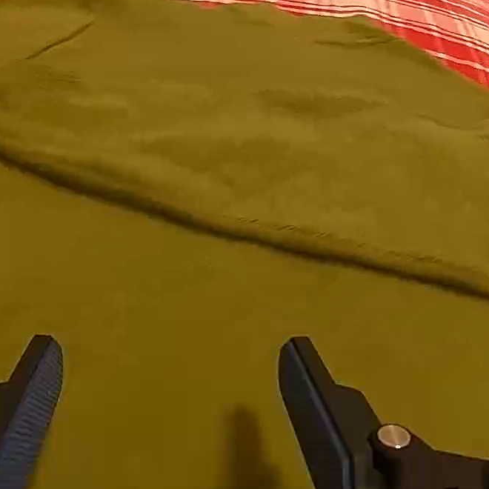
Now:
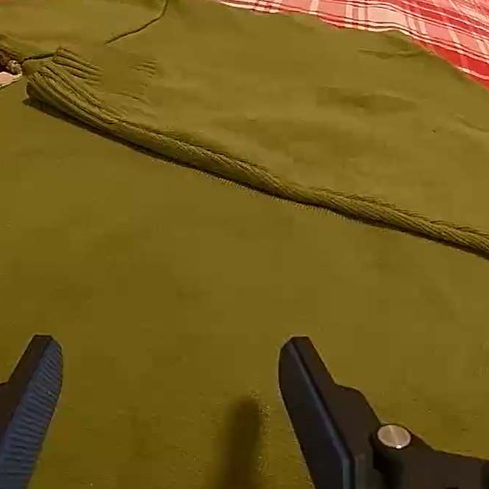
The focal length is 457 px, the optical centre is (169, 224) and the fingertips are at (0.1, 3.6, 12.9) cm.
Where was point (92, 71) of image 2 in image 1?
[8, 95]
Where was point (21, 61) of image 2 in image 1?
out of view
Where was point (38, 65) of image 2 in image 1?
out of view
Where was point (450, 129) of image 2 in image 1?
[419, 130]
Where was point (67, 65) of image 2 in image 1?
out of view
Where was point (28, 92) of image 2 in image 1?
out of view
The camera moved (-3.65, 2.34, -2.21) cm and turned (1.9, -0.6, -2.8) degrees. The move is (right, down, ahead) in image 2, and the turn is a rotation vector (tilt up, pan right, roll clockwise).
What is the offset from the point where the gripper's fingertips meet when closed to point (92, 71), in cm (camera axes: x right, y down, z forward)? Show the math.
Same point in image 1: (8, 95)
Lens distortion: too large to triangulate
Depth by eye ≈ 26.7 cm
Right of the camera ≈ -4.7 cm
Down from the camera ≈ -9.4 cm
Offset = (right, down, depth) - fingertips = (-4.7, -9.4, 26.7) - (0.1, 3.6, 12.9) = (-4.8, -13.0, 13.8) cm
Would closing now pinch that exact spot? no
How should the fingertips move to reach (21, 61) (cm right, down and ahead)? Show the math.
Same point in image 1: out of view, so can't triangulate
Depth by eye ≈ 27.4 cm
Right of the camera ≈ -9.7 cm
Down from the camera ≈ -10.7 cm
Offset = (right, down, depth) - fingertips = (-9.7, -10.7, 27.4) - (0.1, 3.6, 12.9) = (-9.8, -14.3, 14.5) cm
Would closing now pinch that exact spot? no
